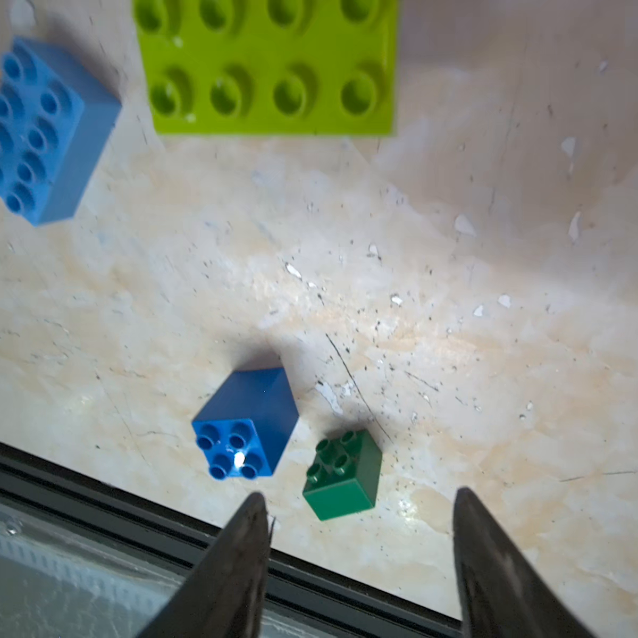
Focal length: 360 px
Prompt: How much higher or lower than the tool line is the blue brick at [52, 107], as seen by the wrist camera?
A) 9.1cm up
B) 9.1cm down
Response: A

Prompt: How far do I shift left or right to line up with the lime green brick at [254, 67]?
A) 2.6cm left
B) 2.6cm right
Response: A

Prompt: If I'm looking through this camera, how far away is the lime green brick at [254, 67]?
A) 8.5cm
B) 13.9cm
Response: A

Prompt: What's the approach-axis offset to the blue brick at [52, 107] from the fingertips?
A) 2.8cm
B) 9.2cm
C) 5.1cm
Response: B

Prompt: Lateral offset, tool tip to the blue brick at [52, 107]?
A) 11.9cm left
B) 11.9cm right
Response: A

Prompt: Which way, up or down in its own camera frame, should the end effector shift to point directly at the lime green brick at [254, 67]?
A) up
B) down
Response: A

